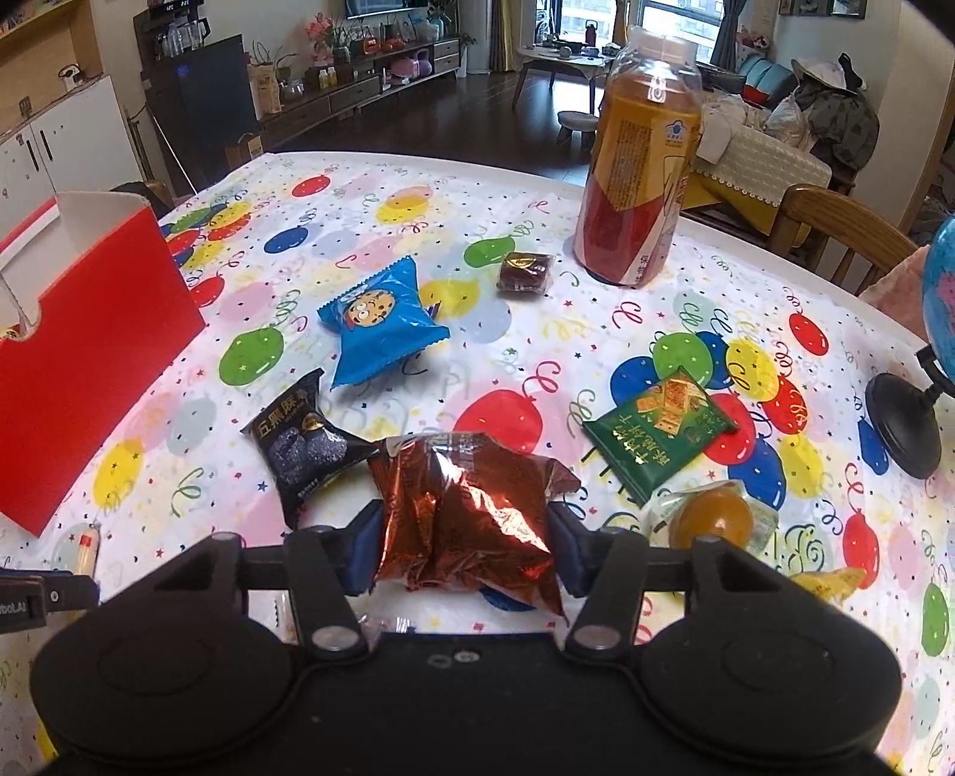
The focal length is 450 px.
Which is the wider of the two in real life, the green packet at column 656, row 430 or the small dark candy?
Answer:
green packet
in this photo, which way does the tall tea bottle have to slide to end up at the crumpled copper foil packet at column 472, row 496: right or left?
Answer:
left
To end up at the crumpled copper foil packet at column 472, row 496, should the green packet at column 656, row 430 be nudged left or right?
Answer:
left
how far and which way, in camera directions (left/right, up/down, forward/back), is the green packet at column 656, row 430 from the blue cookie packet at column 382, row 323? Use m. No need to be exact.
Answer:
right: 0.14 / down: 0.05 / back: 0.00
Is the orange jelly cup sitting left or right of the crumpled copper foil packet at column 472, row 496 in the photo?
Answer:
right
